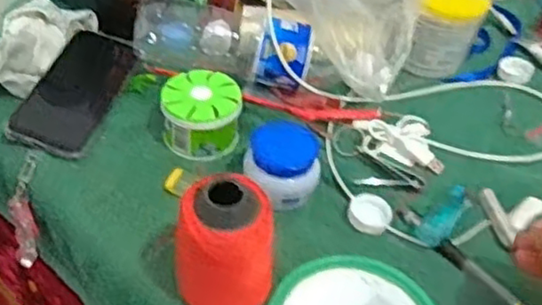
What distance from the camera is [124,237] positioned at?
1.636 feet

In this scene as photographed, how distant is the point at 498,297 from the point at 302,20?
0.992ft

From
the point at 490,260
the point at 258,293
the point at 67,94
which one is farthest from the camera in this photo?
the point at 67,94

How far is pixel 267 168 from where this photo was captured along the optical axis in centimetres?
53.1

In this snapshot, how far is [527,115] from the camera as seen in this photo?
645 millimetres

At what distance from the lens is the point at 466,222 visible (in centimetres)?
54.5

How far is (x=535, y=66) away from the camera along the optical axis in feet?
2.30

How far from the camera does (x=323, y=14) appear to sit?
2.060ft

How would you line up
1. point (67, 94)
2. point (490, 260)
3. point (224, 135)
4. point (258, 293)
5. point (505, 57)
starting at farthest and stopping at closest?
point (505, 57) → point (67, 94) → point (224, 135) → point (490, 260) → point (258, 293)

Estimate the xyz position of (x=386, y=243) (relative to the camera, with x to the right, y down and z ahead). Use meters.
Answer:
(0.087, 0.069, 0.523)

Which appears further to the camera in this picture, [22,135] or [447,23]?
[447,23]

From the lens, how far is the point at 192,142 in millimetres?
559

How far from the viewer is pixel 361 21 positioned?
611 millimetres

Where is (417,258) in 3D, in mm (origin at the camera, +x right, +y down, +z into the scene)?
(108, 79, 516)

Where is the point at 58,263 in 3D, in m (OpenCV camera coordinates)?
(-0.185, 0.096, 0.562)

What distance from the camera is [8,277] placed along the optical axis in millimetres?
768

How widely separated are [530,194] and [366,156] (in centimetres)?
13.2

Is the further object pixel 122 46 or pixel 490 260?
pixel 122 46

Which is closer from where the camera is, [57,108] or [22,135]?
[22,135]

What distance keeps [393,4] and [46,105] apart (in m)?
0.34

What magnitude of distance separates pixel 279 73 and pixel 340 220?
0.15 m

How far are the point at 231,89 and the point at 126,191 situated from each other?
127 mm

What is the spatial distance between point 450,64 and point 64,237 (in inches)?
15.65
